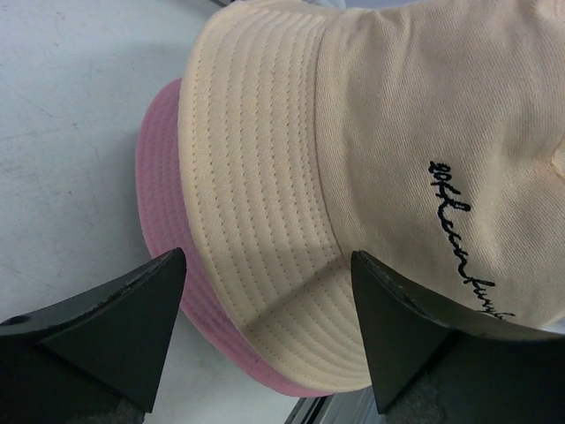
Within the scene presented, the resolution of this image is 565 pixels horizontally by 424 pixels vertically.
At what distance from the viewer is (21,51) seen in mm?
246

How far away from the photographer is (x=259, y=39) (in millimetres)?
158

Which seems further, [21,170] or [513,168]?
[21,170]

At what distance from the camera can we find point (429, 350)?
2.80 inches

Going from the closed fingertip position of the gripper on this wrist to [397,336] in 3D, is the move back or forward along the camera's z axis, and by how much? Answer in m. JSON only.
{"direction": "back", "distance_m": 0.059}

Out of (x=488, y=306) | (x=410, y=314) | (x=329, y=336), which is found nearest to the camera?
(x=410, y=314)

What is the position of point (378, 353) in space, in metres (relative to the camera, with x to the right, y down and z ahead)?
(0.031, 0.043, 0.109)

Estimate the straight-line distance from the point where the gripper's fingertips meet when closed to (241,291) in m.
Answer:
0.022

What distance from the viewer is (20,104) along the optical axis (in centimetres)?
23.6

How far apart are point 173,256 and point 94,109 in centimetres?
20.5

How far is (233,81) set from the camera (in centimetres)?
15.0

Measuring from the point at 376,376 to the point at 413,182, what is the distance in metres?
0.068

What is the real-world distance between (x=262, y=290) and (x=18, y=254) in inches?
6.44

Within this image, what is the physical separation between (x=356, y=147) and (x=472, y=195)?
4.5 centimetres

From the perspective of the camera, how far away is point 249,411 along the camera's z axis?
0.307m

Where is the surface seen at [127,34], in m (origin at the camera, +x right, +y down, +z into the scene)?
(-0.143, -0.169, 0.321)

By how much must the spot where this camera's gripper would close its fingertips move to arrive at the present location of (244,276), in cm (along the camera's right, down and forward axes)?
(-1.1, 1.0, 0.5)

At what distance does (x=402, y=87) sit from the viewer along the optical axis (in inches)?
5.03

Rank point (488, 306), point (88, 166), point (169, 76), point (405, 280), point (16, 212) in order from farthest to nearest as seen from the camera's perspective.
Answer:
point (169, 76) > point (88, 166) > point (16, 212) > point (488, 306) > point (405, 280)

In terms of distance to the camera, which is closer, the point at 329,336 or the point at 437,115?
the point at 437,115

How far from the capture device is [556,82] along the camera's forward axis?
0.106 meters

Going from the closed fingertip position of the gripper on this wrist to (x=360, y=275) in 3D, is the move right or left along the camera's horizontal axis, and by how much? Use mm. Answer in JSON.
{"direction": "right", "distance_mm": 36}

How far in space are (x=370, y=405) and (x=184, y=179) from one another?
0.423 meters

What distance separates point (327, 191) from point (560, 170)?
81 mm

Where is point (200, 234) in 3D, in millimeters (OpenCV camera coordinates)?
(-33, 8, 145)

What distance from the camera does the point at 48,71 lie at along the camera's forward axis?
256 millimetres

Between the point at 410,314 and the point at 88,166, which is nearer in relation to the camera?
the point at 410,314
